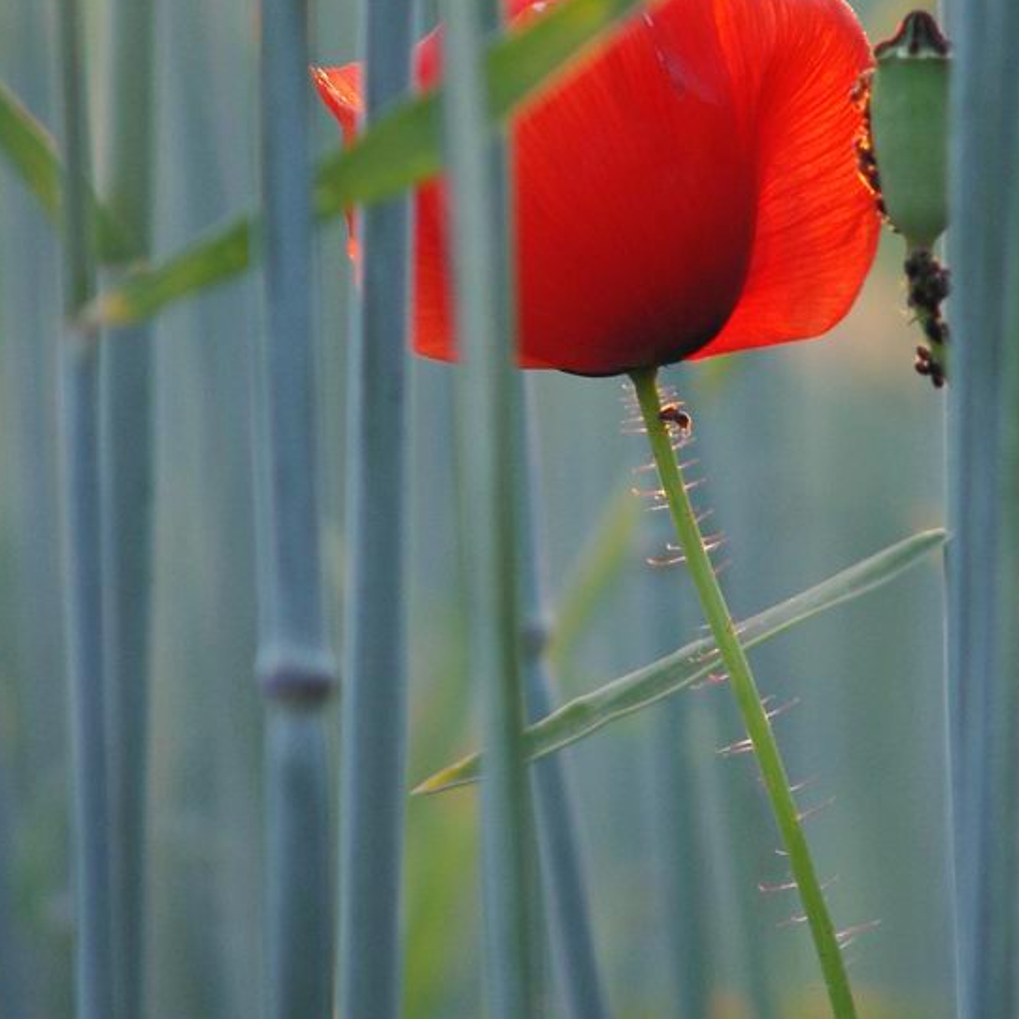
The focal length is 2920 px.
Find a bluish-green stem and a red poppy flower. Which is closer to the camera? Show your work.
Bluish-green stem: pixel (129, 353), depth ≈ 26.6 cm
Red poppy flower: pixel (676, 172), depth ≈ 22.6 cm
Comparison: 22.6 < 26.6
Closer to the camera: red poppy flower
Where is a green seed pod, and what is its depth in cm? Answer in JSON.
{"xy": [912, 129], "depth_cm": 21.6}
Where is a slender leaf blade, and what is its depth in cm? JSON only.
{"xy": [508, 89], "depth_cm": 19.3}
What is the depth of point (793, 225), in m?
0.241
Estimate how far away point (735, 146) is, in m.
0.228
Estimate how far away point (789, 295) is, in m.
0.243
